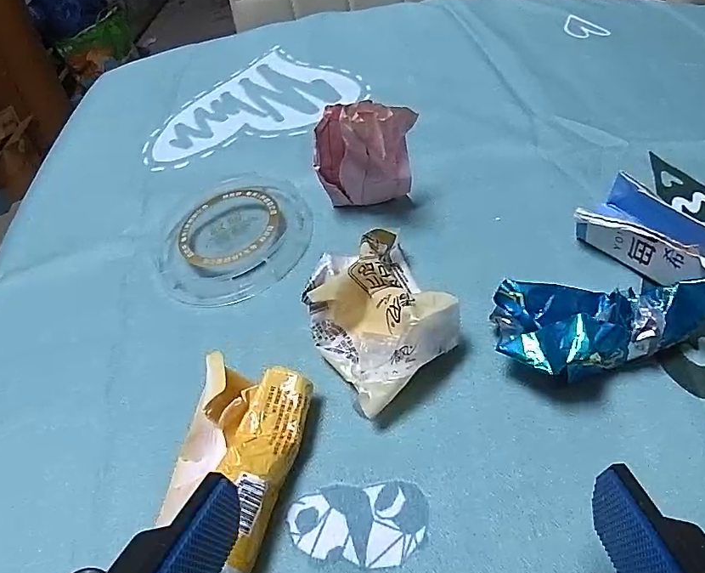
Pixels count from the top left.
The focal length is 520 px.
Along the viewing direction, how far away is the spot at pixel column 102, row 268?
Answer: 285 millimeters
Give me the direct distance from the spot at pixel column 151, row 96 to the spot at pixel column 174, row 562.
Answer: 432 millimeters
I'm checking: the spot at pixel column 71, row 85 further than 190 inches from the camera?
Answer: no
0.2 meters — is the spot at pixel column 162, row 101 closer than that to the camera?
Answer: no
